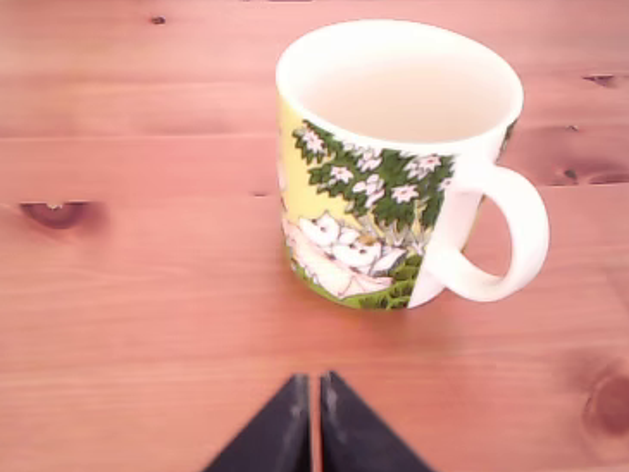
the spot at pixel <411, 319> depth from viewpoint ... 28.6 centimetres
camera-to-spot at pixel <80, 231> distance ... 30.5 centimetres
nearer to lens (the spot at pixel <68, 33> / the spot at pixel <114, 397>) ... the spot at pixel <114, 397>
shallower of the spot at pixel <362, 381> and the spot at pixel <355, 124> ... the spot at pixel <362, 381>
